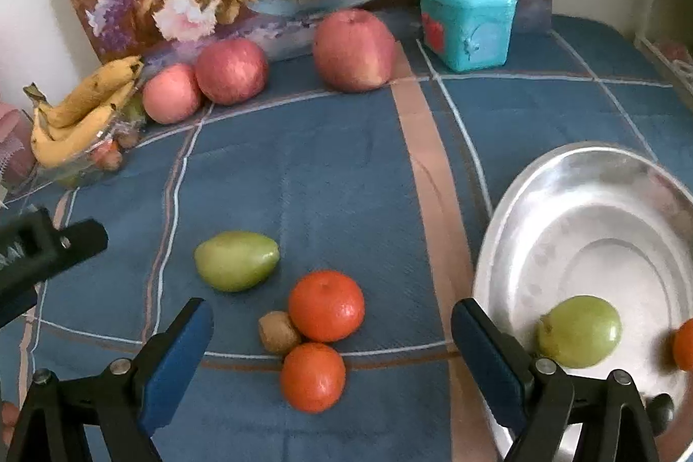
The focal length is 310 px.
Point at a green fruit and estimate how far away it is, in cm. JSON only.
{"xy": [234, 261], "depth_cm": 17.5}
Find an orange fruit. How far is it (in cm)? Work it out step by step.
Position in the image: (327, 302)
Opposite edges: (288, 306), (364, 306)
Size in pixels = 364 − 288 = 76 px
Actual size ≈ 4.0 cm
Depth = focal length × actual size / size in pixels = 310 × 4.0 / 76 = 16.3 cm
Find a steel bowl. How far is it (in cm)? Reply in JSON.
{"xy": [592, 220], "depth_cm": 16.1}
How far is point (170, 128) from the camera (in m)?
0.312
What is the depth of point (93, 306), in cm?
21.3
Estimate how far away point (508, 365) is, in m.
0.068
